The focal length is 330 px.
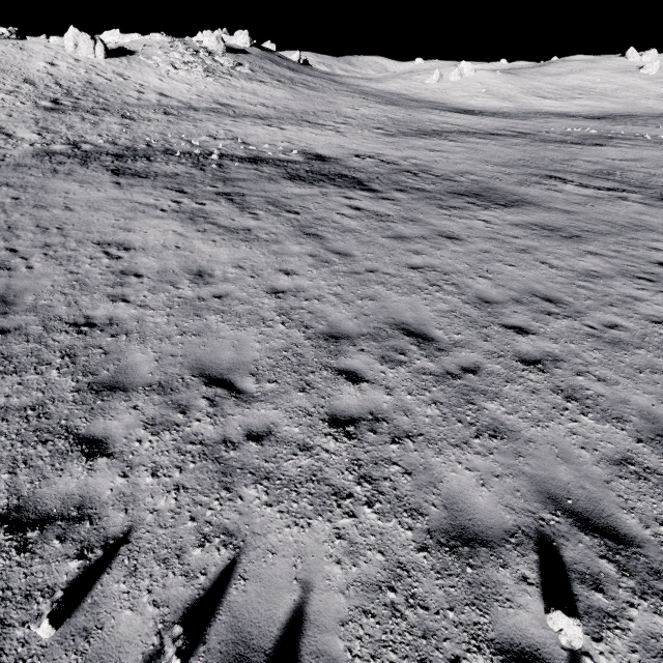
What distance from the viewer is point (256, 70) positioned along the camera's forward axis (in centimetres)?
4750

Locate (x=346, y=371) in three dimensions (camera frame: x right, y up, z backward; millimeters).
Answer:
(281, -747, -6207)

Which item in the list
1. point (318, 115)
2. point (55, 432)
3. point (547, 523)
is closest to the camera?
point (547, 523)

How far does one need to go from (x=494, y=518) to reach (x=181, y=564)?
3.83m

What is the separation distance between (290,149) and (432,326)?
62.1ft

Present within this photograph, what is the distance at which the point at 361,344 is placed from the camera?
22.4 feet

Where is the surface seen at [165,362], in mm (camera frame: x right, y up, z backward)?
(-3103, -570, -6188)

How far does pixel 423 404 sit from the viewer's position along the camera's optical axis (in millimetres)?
5668

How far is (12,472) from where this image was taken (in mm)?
4449

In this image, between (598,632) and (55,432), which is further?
(55,432)

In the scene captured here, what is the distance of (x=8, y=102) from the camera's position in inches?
993

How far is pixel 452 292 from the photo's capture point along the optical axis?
8.58m

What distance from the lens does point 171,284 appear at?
8.29 metres

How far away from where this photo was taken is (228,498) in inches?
170

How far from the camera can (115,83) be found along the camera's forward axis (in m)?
33.0

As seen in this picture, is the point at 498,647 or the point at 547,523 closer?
the point at 498,647

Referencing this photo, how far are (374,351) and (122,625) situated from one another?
16.9 ft

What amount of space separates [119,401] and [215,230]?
7.15m

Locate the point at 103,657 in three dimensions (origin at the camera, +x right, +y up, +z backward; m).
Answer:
(-2.16, -3.08, -3.13)

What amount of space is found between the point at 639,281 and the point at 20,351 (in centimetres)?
1514

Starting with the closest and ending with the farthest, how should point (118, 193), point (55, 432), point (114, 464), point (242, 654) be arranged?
1. point (242, 654)
2. point (114, 464)
3. point (55, 432)
4. point (118, 193)

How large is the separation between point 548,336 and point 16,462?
969cm

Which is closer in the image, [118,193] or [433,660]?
[433,660]
